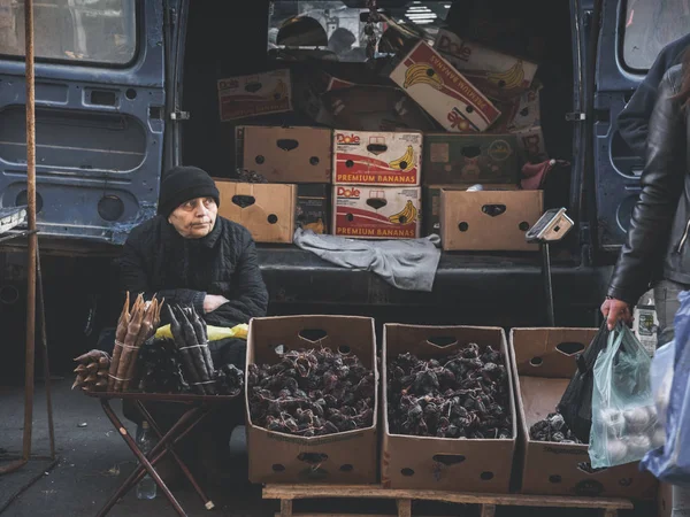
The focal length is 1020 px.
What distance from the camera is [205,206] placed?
187 inches

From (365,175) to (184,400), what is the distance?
2716 mm

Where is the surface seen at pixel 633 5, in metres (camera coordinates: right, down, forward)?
(1.56, -1.37, 5.50)

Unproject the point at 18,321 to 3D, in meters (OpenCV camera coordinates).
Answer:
(-2.02, 0.39, 6.30)

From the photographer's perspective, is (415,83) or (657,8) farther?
(415,83)

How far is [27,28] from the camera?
14.8 feet

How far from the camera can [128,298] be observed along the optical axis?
4223mm

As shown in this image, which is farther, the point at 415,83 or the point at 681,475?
the point at 415,83

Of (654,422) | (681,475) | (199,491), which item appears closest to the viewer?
(681,475)

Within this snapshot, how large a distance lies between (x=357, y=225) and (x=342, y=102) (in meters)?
1.08

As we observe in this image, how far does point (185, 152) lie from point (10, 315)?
5.17ft

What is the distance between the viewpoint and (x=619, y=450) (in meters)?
3.44

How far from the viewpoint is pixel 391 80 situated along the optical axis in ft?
23.4

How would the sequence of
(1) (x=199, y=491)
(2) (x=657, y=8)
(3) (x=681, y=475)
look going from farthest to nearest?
1. (2) (x=657, y=8)
2. (1) (x=199, y=491)
3. (3) (x=681, y=475)

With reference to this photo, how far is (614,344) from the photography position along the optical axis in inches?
141

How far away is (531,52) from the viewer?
23.1ft

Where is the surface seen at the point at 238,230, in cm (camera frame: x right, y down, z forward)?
(-52, -14, 494)

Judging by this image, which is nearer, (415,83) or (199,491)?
(199,491)

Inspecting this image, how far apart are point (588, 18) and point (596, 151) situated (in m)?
0.72

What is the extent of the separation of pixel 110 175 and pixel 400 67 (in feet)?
6.88

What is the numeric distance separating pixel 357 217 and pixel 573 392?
282 cm

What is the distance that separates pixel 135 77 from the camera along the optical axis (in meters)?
5.58

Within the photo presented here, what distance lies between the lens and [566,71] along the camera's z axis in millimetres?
7008
